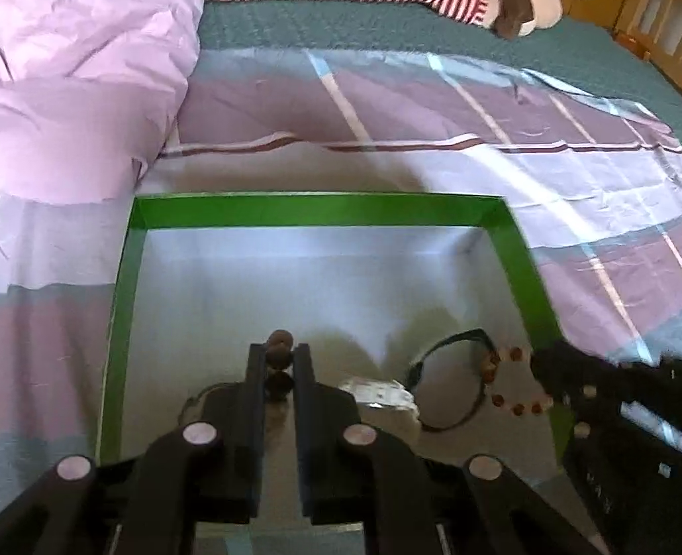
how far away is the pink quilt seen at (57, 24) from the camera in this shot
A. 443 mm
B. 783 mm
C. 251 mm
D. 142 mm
C

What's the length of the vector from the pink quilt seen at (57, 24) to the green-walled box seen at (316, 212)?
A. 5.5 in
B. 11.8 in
B

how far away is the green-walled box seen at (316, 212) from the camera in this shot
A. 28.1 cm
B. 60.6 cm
A

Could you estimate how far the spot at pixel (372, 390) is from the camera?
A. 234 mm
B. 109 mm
A

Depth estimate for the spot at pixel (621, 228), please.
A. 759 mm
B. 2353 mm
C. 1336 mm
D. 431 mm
D

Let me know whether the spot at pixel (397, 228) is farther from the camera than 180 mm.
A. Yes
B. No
A

